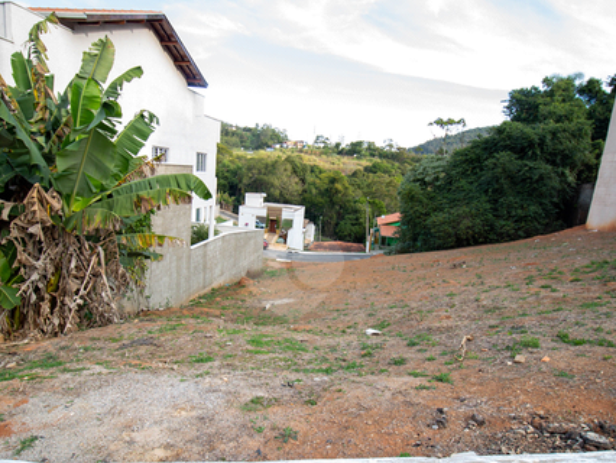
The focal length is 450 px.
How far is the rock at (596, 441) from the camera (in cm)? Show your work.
Edges: (579, 436), (613, 446)
Actual size ≈ 28.7 cm
Apparent size = √((613 - 579)² + (446 - 436)²) = 35 px
Depth = focal length × actual size / apparent size = 450 × 28.7 / 35 = 369.0 cm
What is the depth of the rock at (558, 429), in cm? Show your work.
Edges: (543, 427), (573, 427)
Actual size ≈ 26.1 cm
Apparent size = 573 - 543 = 30 px
Depth = focal length × actual size / apparent size = 450 × 26.1 / 30 = 391.5 cm
